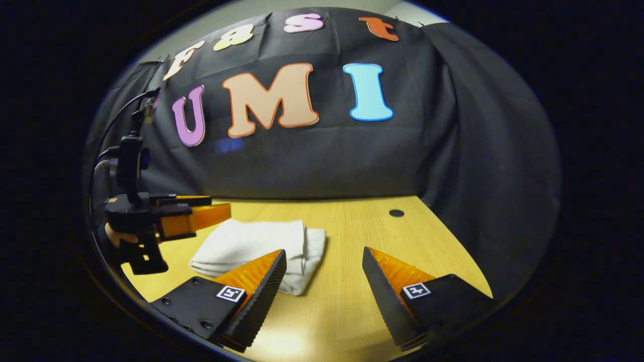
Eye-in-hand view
**Where along the depth axis is the spot at 232,211, counting from the camera? Roughly is fine.**
about 61 cm

**Estimate depth: the spot at 254,266. Roughly is fine.**
about 10 cm

**What's the distance from my viewpoint to the spot at 226,121? Roughly is fine.**
about 54 cm

**How far away does the spot at 372,157 sit from the point where this was shot? Roughly is fine.**
about 57 cm

